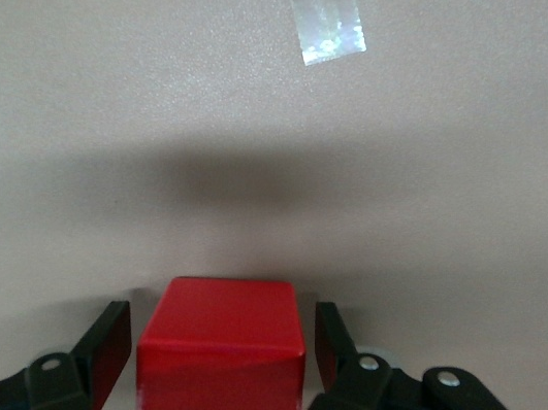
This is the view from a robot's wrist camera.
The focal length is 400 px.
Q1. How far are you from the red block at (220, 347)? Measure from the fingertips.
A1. ~5.4 cm

